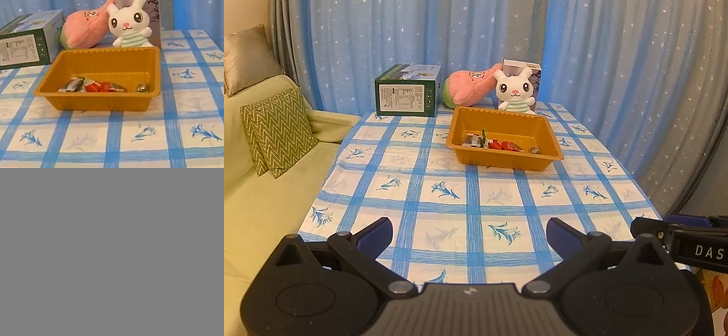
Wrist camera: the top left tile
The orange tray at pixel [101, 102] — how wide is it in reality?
27.9 cm
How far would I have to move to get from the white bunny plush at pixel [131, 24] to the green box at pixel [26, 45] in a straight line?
34.8 cm
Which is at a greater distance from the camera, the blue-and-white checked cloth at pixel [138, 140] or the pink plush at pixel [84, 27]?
The pink plush
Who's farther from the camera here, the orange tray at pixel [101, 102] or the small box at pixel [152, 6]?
The small box
